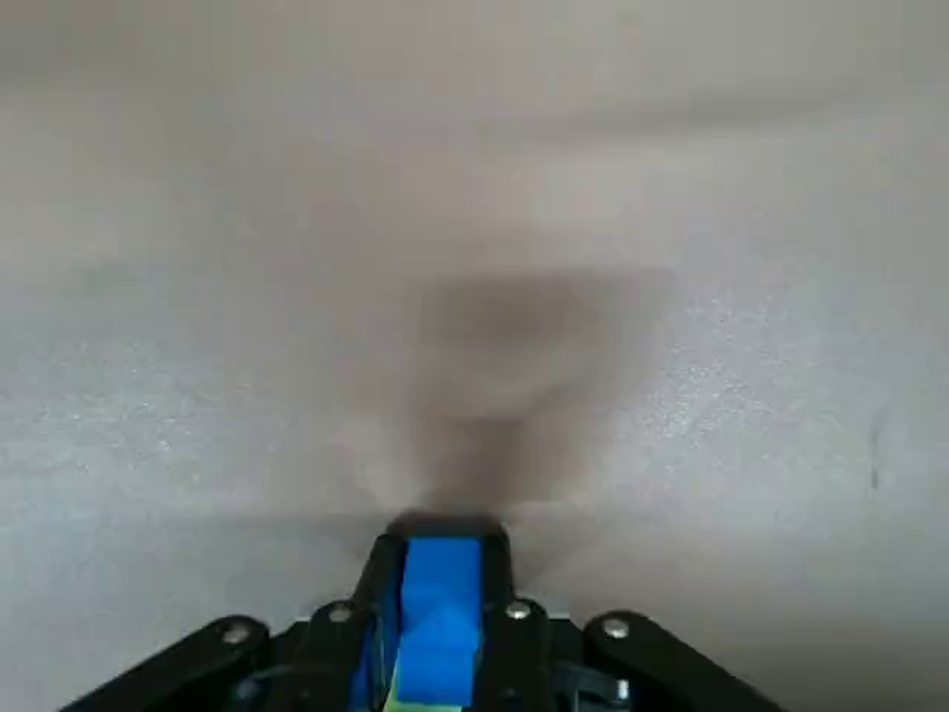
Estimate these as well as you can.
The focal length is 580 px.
Tell me the gap between the fingertips and the blue cube at x=441, y=614. Give it in centimetres. Answer in JSON. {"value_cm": 3.4}
